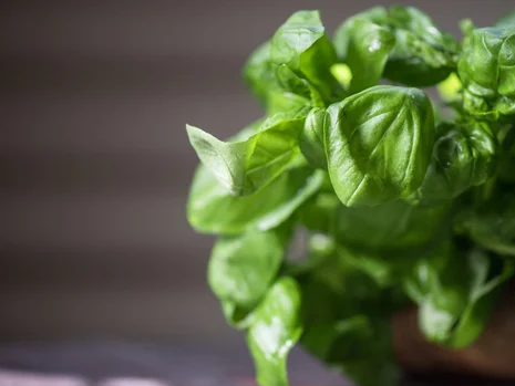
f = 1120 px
Question: How long is the green leaf at (249, 207), measured along its longest visible side? [centimeters]
Answer: About 6.3 centimetres.

